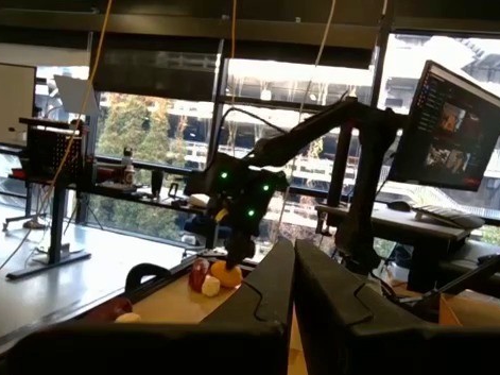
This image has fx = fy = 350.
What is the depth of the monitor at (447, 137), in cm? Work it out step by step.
Real span ≈ 34.3 cm
Edges: (429, 185), (469, 81)
Span in pixels = √((469 - 429)² + (185 - 81)²) = 111 px
Depth = focal length · real span / span in pixels = 350 · 34.3 / 111 = 108.2 cm
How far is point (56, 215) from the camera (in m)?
2.795
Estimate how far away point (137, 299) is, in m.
0.593
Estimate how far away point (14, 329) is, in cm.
191.6
